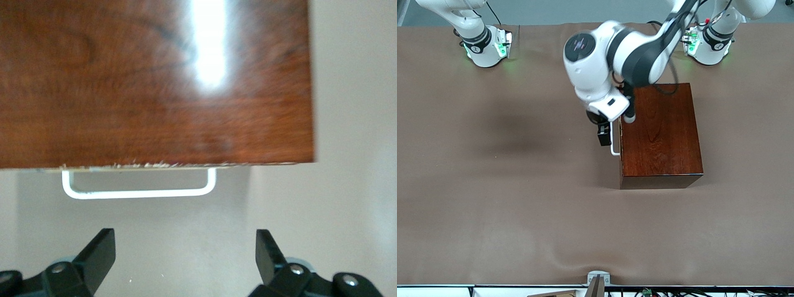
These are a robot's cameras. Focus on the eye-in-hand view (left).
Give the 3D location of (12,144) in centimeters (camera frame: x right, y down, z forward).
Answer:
(-16.0, -0.6, 20.2)

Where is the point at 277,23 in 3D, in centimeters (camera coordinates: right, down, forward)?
(7.3, -12.2, 22.7)

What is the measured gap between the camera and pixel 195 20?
219 millimetres

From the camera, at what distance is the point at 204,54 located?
0.719 feet

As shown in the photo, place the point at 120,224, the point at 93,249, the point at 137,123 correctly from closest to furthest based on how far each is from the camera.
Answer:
the point at 93,249
the point at 137,123
the point at 120,224

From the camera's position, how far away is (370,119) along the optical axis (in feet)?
1.510

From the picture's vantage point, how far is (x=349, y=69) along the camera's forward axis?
460mm

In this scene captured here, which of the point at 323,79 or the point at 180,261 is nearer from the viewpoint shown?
the point at 180,261

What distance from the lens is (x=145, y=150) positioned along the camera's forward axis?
21.3 centimetres

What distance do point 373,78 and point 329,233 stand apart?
31.3 cm

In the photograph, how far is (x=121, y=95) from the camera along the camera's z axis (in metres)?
0.211

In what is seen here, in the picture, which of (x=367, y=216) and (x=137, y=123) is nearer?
(x=137, y=123)

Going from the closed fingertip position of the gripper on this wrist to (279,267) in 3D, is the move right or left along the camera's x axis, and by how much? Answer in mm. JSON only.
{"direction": "right", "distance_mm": 48}

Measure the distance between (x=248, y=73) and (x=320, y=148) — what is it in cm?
29.8

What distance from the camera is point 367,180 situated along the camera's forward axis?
45.5cm

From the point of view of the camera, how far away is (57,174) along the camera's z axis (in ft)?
1.331

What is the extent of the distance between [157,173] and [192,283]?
0.201 metres

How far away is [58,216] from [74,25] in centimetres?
32.2

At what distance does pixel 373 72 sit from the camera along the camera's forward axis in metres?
0.464

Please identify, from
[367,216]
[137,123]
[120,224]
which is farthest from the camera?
[367,216]

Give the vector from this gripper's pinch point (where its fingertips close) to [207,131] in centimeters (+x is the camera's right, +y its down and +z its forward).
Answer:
(1.7, -8.0, 5.4)

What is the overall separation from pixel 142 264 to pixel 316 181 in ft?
1.139

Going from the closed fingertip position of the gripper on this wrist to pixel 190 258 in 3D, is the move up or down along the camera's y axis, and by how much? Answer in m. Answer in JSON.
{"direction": "down", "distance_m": 0.127}

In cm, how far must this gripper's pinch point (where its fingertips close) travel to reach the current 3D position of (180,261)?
28.8

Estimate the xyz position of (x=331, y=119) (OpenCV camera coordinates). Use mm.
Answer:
(248, -60, 453)

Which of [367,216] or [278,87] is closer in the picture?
[278,87]

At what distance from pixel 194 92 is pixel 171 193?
246 millimetres
